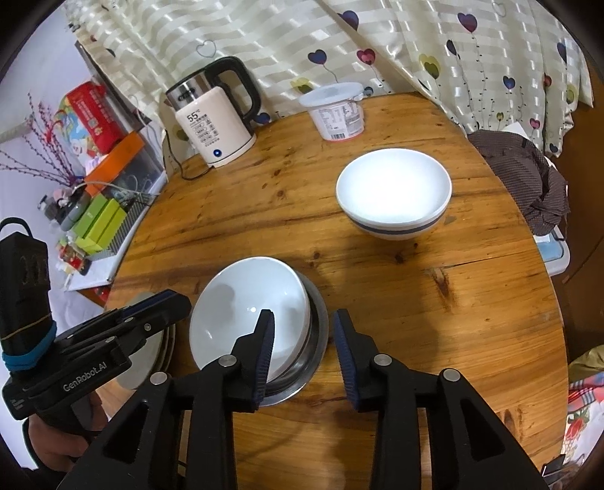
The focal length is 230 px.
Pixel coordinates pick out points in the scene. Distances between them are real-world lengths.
Measure the spot at pixel [120, 190] to the spot at pixel [458, 323], straight line. 89.4 centimetres
Q: distance between the lidded plastic tub at [337, 112] and the spot at pixel [128, 212]? 63.3 centimetres
Estimate the extra distance from the camera to the spot at pixel [422, 106] compared with the white bowl at [248, 301]. 19.6 centimetres
steel bowl visible? yep
